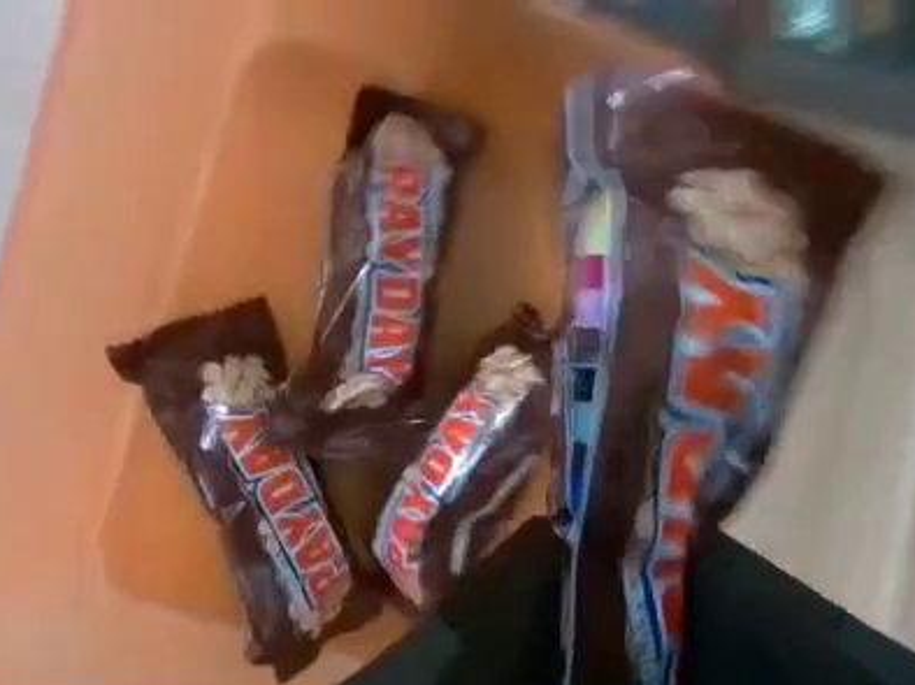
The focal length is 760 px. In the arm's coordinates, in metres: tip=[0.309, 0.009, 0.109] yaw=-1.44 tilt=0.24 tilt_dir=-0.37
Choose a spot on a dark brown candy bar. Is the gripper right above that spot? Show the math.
Dark brown candy bar: pixel (672, 419)
Where the gripper would land: (624, 555)
Offset right in the picture ≈ 0.002 m
Offset up in the picture ≈ 0.023 m
Picture right, in the arm's axes = (cos(yaw), sin(yaw)) = (cos(-1.44), sin(-1.44)) = (0.130, -0.991)
Picture up, in the arm's axes = (-sin(yaw), cos(yaw)) = (0.991, 0.130)
Move = offset right · picture right + offset up · picture up = 0.002 · (0.130, -0.991) + 0.023 · (0.991, 0.130) = (0.023, 0.001) m
Target = tip + move = (0.309, 0.009) + (0.023, 0.001) = (0.332, 0.010) m
Length of the move = √(0.023² + 0.001²) = 0.023 m
Lined up (within 0.02 m)? 0.023 ≥ 0.02, so no
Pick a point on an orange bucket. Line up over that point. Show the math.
Orange bucket: pixel (52, 349)
Where the gripper would land: (624, 555)
Offset right in the picture ≈ -0.139 m
Offset up in the picture ≈ 0.026 m
Picture right, in the arm's axes = (cos(yaw), sin(yaw)) = (cos(-1.44), sin(-1.44)) = (0.130, -0.991)
Picture up, in the arm's axes = (-sin(yaw), cos(yaw)) = (0.991, 0.130)
Move = offset right · picture right + offset up · picture up = -0.139 · (0.130, -0.991) + 0.026 · (0.991, 0.130) = (0.008, 0.141) m
Target = tip + move = (0.309, 0.009) + (0.008, 0.141) = (0.317, 0.150) m
Length of the move = √(0.008² + 0.141²) = 0.141 m
Lined up already (within 0.02 m)? 0.141 ≥ 0.02, so no
